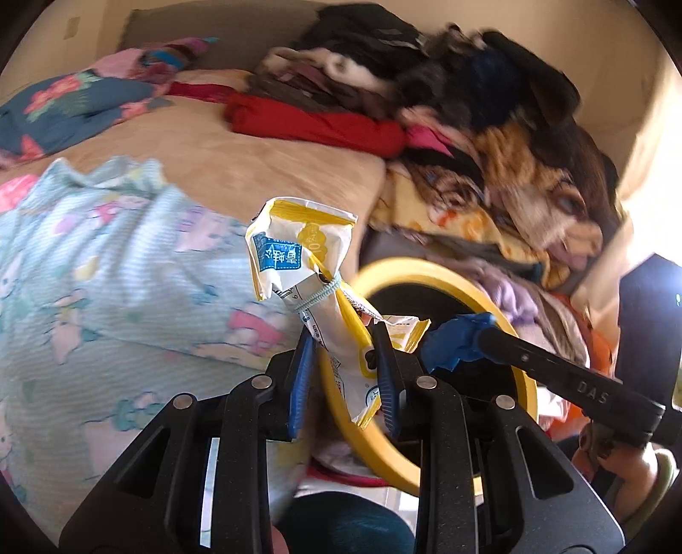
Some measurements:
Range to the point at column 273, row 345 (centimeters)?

21.6

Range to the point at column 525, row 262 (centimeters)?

74.4

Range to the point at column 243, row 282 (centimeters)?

24.1

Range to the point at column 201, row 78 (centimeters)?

86.6

